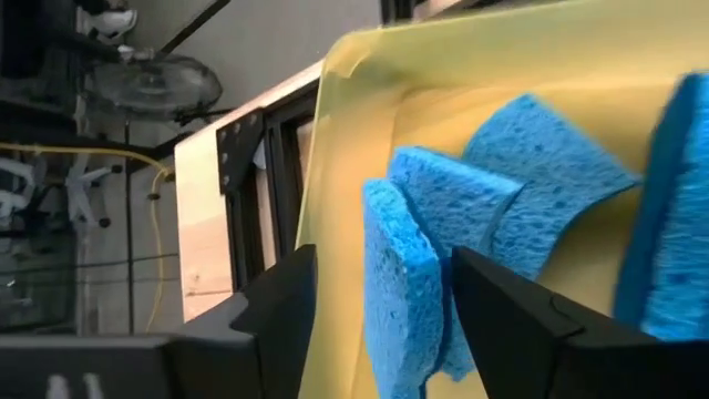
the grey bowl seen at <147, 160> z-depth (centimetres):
Not in frame
